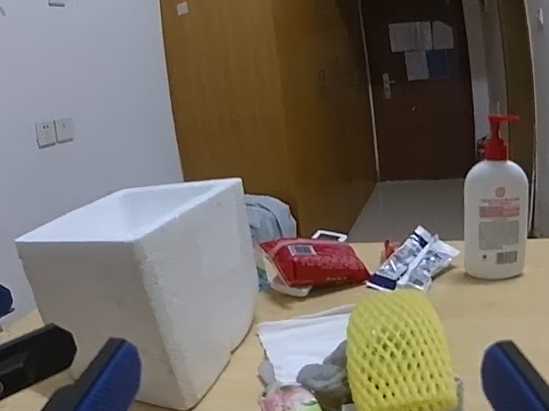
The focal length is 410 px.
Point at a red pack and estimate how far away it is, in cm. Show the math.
Pixel: (303, 262)
Opposite edges: (271, 262), (362, 262)
Span in the image = 362 - 271 = 91 px
True span ≈ 11.4 cm
Distance = focal length * true span / span in the image = 410 * 11.4 / 91 = 51.4 cm
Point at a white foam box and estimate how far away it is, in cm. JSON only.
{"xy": [154, 268], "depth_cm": 28.3}
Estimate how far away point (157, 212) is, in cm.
44.9
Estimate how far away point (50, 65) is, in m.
1.167
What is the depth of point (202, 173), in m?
1.971
